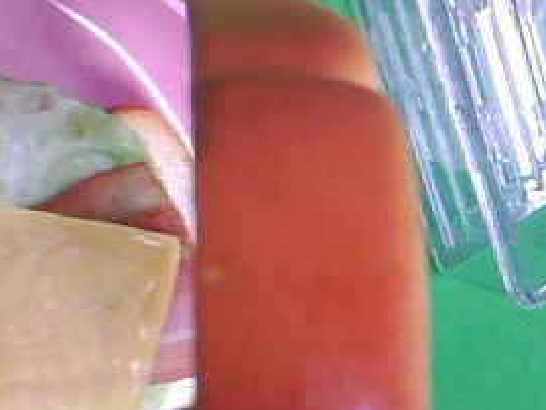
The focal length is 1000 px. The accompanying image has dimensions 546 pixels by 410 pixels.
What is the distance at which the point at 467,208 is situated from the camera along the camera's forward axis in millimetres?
393

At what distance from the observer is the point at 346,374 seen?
0.235ft

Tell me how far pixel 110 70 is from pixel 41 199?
0.05 metres

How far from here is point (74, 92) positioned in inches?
11.54

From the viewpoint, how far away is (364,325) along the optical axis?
73mm

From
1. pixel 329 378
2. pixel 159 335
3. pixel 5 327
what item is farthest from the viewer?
pixel 159 335

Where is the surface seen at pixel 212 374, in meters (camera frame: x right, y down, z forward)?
(-0.004, 0.012, 0.071)

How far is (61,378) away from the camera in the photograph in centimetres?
26.7

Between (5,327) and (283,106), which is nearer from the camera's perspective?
(283,106)

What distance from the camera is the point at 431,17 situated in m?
0.32

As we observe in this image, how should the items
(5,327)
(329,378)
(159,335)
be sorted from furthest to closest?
1. (159,335)
2. (5,327)
3. (329,378)

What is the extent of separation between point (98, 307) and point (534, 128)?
0.729ft

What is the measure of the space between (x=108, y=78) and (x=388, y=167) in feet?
0.75

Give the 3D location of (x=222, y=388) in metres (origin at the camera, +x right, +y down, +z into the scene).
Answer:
(-0.004, 0.013, 0.071)

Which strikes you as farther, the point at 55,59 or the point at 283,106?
the point at 55,59

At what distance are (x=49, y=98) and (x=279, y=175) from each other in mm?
207

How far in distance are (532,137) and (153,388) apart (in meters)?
0.21

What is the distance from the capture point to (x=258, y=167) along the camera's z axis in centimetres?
7.6

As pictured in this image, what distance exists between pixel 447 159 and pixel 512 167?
2.32 inches

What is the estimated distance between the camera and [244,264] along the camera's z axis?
0.07m

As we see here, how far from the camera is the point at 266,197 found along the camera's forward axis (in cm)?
7.5

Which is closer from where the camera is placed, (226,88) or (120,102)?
(226,88)

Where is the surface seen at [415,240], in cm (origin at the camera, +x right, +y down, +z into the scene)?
(1.1, 0.3, 7.7)
